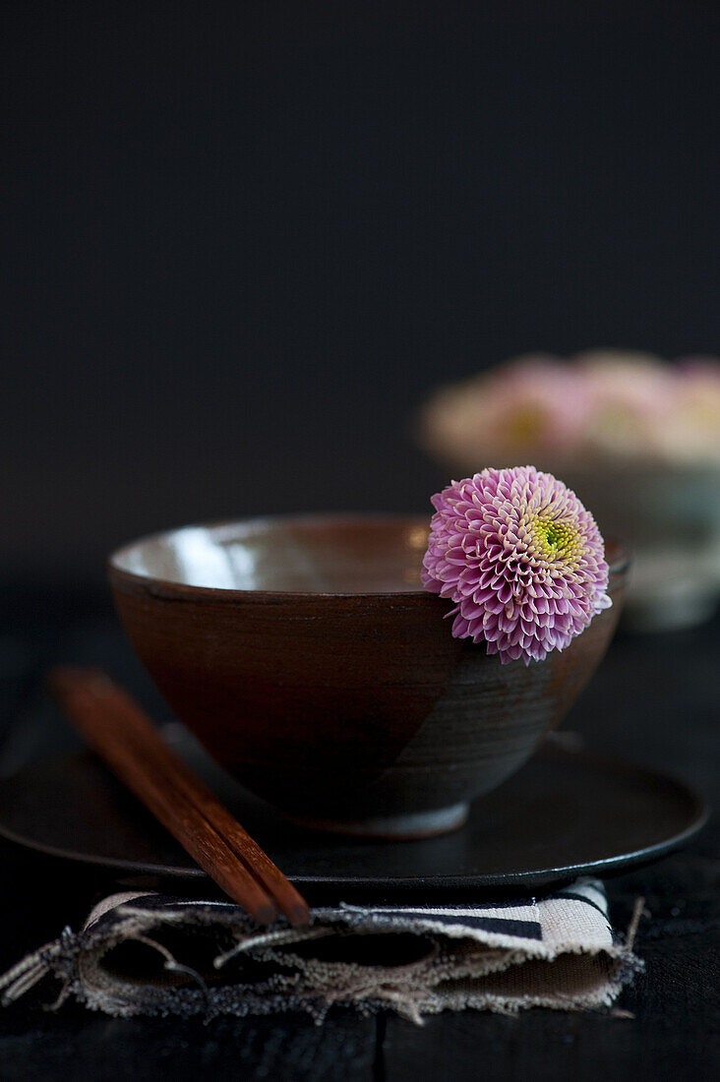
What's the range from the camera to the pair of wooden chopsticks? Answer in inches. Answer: 20.1
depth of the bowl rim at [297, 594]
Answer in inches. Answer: 18.3
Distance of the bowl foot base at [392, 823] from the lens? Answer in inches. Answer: 19.7
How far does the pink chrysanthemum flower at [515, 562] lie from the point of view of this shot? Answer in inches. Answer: 18.1
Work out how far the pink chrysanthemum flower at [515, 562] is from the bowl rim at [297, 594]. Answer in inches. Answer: 2.1
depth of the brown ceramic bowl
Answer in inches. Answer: 18.4
